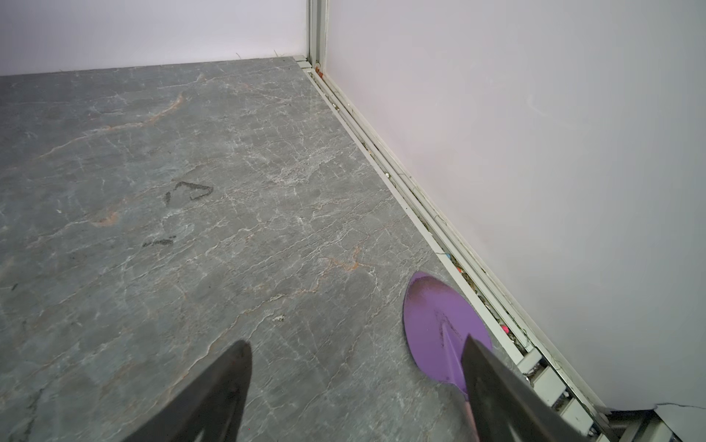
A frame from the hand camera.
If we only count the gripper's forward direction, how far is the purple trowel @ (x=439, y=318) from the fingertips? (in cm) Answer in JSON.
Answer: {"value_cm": 10.1}
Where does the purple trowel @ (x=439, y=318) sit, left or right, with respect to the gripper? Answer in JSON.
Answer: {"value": "right"}
